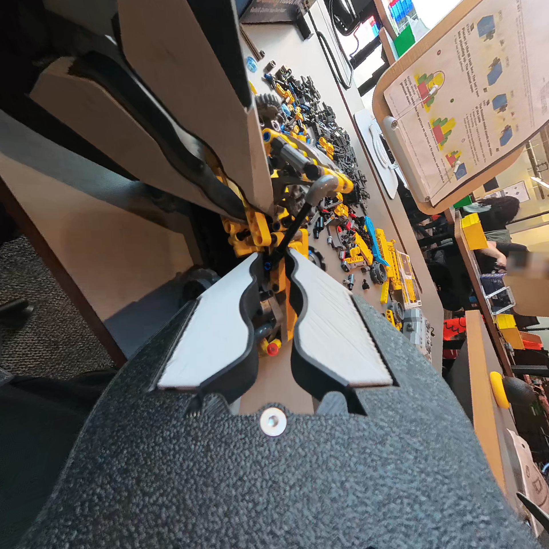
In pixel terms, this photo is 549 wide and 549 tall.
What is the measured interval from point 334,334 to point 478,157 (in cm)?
66.1

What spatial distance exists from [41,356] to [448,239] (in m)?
2.295

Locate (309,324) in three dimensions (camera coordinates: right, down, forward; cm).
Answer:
(1.3, 1.8, 8.2)

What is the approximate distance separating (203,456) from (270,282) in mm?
112

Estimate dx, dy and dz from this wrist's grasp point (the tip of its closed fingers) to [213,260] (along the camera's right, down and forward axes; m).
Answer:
(-0.043, 0.004, 0.011)

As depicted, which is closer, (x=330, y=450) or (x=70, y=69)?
(x=330, y=450)

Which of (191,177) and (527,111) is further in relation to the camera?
(527,111)

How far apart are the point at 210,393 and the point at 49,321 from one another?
0.767 meters

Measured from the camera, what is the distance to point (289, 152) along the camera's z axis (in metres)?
0.124

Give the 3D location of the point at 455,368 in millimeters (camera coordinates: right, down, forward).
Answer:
(448, 233, 571)

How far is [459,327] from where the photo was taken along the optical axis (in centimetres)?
296.9

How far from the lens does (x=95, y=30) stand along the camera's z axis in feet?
0.258

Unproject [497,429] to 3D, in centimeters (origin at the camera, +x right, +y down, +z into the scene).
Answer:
(38.6, 26.8, 39.8)

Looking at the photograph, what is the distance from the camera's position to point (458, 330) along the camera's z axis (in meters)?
2.992

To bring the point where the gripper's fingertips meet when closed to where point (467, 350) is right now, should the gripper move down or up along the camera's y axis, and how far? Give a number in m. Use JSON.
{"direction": "down", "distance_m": 0.198}

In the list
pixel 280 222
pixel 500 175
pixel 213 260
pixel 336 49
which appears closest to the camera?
pixel 280 222

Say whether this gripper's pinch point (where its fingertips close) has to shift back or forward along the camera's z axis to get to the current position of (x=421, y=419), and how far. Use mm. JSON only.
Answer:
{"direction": "back", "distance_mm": 97}

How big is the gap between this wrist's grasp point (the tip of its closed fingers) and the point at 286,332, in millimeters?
58

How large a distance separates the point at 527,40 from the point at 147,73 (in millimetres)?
684

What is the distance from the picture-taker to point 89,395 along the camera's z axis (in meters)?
0.213

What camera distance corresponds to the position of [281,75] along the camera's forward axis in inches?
12.22

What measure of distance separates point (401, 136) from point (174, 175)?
1.659 ft

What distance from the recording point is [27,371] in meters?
0.539

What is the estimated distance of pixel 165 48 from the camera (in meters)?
0.068

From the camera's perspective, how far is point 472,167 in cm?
51.6

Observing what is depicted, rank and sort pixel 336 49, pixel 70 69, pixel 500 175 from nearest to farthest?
pixel 70 69 < pixel 336 49 < pixel 500 175
